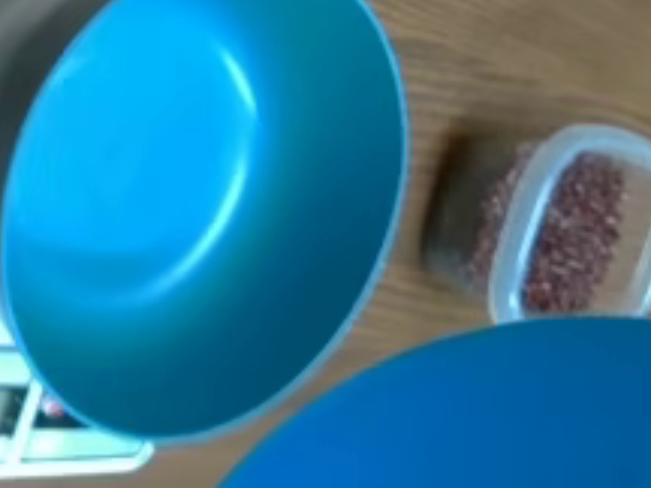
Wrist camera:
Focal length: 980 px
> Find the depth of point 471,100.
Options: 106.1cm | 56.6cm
56.6cm
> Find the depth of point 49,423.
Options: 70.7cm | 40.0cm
40.0cm
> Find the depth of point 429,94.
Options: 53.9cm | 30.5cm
53.9cm
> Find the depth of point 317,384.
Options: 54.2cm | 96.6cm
54.2cm
